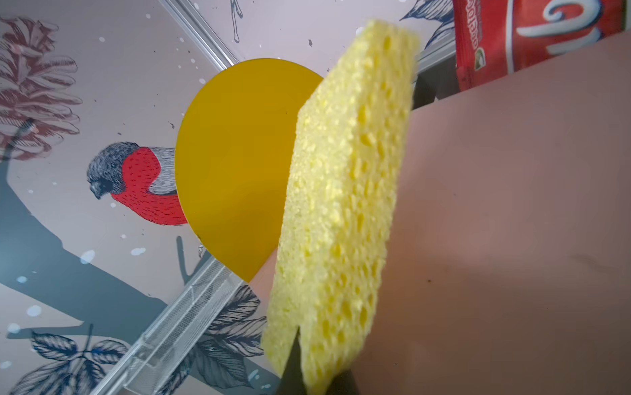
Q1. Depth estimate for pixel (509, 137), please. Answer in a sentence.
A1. Its depth is about 11.2 cm.

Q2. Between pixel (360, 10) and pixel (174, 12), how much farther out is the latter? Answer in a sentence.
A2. It's 18.8 cm farther away.

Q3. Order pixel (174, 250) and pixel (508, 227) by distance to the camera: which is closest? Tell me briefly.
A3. Looks like pixel (508, 227).

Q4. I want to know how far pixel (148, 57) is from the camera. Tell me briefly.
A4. Depth: 47.9 cm.

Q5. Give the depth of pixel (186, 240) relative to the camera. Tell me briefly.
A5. About 51.8 cm.

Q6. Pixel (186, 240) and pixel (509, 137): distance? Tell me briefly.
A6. ~57.4 cm

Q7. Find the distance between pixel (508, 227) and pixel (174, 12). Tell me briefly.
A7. Straight line: 67.7 cm.

